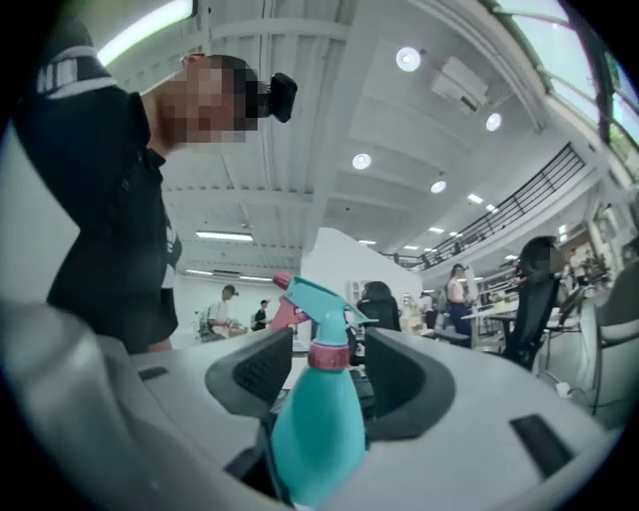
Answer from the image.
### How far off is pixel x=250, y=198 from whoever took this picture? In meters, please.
2.0 meters.

